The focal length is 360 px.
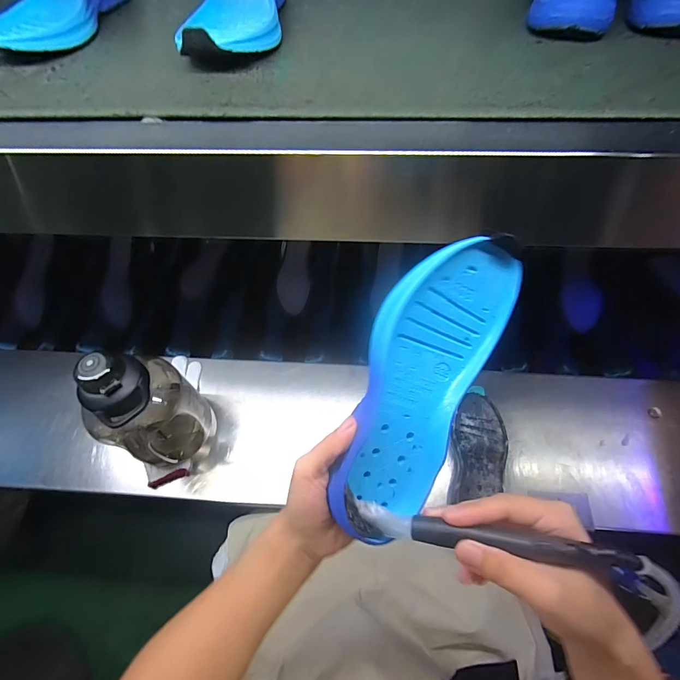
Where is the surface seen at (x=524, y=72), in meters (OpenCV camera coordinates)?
(0.172, -0.249, 0.337)

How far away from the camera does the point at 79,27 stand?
1.300ft

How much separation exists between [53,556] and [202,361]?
82.4 centimetres

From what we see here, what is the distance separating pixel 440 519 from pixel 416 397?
8.2cm

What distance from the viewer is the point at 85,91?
350mm

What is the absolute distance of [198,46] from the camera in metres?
0.320

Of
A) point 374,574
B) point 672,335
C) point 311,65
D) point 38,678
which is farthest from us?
point 38,678

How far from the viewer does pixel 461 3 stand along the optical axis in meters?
0.415

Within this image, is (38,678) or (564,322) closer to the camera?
(564,322)

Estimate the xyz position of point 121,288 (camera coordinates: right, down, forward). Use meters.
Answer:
(-0.449, -0.106, 0.743)

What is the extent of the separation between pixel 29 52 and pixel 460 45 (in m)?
0.453

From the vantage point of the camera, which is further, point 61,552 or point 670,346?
point 61,552

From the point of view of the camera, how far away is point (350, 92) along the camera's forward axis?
0.333 metres

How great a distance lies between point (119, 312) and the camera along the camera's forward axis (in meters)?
0.739

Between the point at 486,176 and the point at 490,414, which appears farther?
the point at 486,176

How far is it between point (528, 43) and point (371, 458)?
0.431 meters

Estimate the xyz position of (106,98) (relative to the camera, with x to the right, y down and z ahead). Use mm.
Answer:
(-221, -229, 343)

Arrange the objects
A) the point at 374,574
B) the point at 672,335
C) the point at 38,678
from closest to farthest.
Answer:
the point at 374,574 → the point at 672,335 → the point at 38,678

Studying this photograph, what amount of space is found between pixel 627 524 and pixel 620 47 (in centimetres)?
58.6

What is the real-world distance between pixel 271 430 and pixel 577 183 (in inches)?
26.81

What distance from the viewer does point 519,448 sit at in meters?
0.558

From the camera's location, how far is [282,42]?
0.385m

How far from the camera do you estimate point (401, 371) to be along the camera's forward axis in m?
0.265
